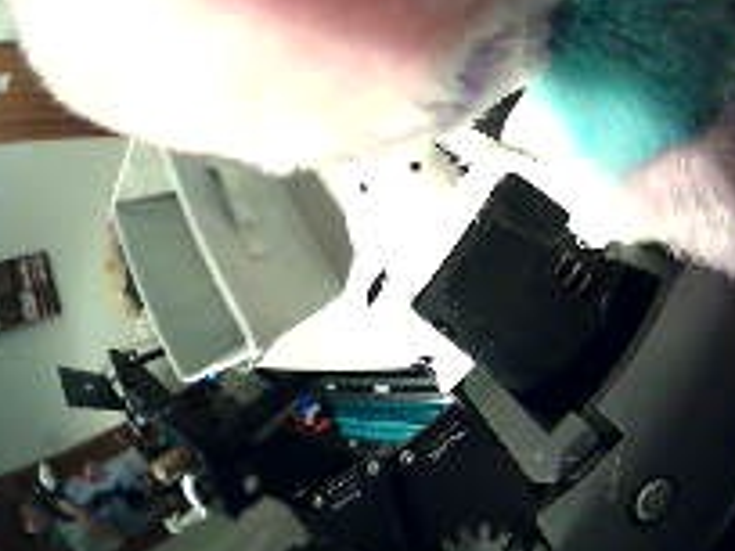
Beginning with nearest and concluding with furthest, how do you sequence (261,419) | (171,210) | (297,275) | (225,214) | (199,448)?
(225,214) → (297,275) → (171,210) → (199,448) → (261,419)

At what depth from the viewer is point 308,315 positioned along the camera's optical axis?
11.69 inches

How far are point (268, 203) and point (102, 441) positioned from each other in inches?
105.24

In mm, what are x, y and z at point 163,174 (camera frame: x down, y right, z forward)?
(-164, -337, 353)

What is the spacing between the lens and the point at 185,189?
227 millimetres

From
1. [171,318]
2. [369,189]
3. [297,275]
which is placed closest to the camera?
[369,189]

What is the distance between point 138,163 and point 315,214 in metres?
0.285

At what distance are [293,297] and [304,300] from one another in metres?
0.015

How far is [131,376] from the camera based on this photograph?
3.002 ft

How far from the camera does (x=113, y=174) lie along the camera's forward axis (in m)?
1.729

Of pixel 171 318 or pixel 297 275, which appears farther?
pixel 171 318

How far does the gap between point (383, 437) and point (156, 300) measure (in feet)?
1.502

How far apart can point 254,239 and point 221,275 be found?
0.067m

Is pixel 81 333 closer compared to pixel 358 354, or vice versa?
pixel 358 354

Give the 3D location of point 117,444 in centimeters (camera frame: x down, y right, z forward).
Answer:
(152.6, -194.2, 144.8)

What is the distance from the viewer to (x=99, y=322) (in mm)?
1568

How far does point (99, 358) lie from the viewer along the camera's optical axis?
4.998ft

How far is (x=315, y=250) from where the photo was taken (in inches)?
13.89

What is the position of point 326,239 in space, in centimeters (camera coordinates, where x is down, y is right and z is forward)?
(-4.7, -5.4, 35.5)

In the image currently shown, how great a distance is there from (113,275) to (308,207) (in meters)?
0.951

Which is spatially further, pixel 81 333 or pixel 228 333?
pixel 81 333

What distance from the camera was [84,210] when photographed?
1.500m

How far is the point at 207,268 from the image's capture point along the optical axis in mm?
448
